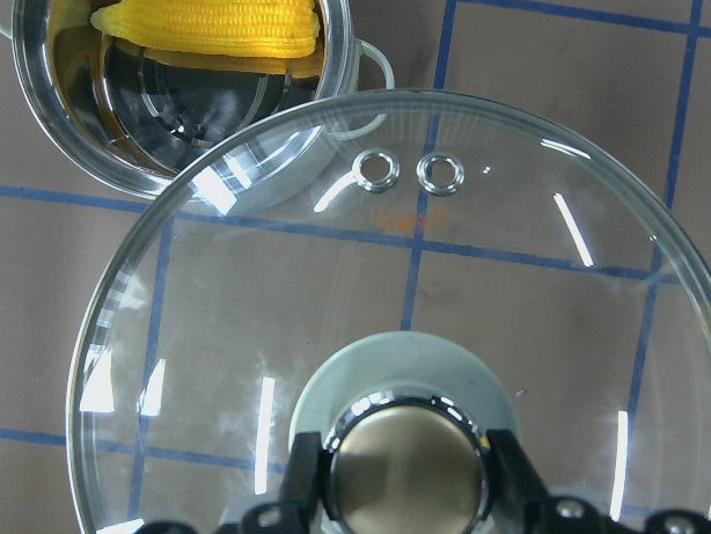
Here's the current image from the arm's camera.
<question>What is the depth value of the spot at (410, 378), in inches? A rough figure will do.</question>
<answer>6 inches or so.</answer>
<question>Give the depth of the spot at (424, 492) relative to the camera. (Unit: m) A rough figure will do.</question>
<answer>I'd estimate 0.14 meters.</answer>
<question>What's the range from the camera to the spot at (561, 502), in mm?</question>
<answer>About 112 millimeters.</answer>
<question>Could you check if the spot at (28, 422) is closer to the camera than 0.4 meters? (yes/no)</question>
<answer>no</answer>
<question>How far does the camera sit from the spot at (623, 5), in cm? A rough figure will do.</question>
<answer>Somewhere near 50 centimeters.</answer>
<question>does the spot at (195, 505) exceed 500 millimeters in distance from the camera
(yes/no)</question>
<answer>no</answer>
